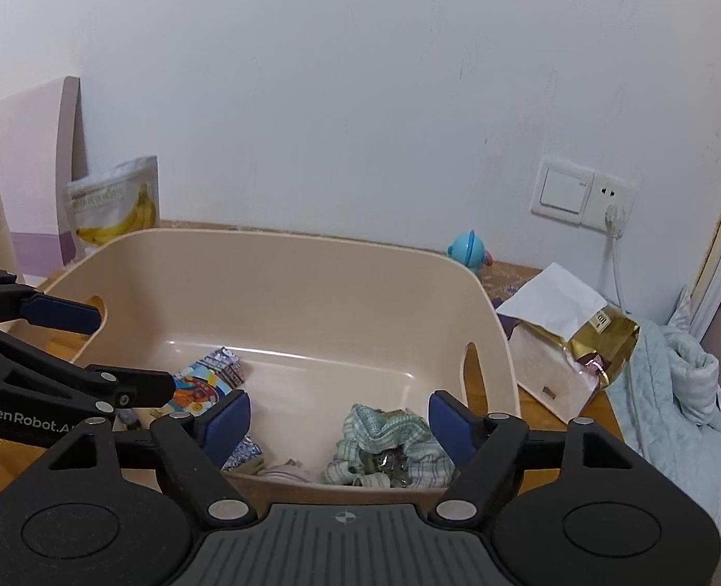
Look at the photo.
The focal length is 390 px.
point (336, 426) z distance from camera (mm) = 286
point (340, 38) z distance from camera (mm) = 443
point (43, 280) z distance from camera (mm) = 578
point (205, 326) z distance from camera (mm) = 342
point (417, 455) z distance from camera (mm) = 219
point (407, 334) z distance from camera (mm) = 323
